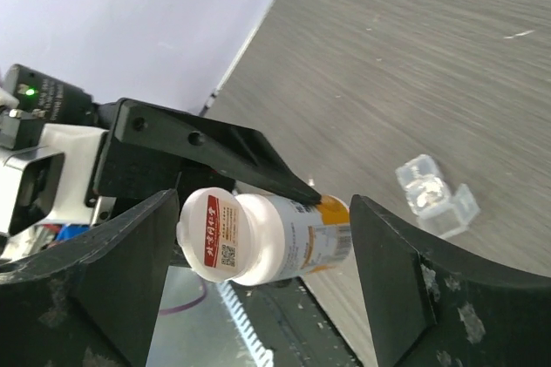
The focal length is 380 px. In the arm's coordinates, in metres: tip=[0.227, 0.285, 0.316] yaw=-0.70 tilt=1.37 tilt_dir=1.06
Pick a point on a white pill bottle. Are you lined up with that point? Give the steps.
White pill bottle: pixel (256, 240)
Spot straight below the gripper: (486, 272)
Gap right in the picture ≈ -0.032 m
Gap up in the picture ≈ -0.006 m, after correcting for the viewing angle (in raw pixels, the point is above the landing spot)
Picture right, in the arm's axes = (cos(yaw), sin(yaw)) = (cos(-0.70), sin(-0.70)) = (0.765, -0.644)
Picture up, in the arm's axes = (-sin(yaw), cos(yaw)) = (0.644, 0.765)
Move = gap right · picture right + gap up · picture up = -0.032 · (0.765, -0.644) + (-0.006) · (0.644, 0.765) = (-0.028, 0.016) m
New position = tip + move = (0.227, 0.285) + (-0.028, 0.016) = (0.199, 0.301) m
Distance to move = √((-0.028)² + 0.016²) = 0.032 m
Lined up (within 0.02 m)? 0.032 ≥ 0.02, so no
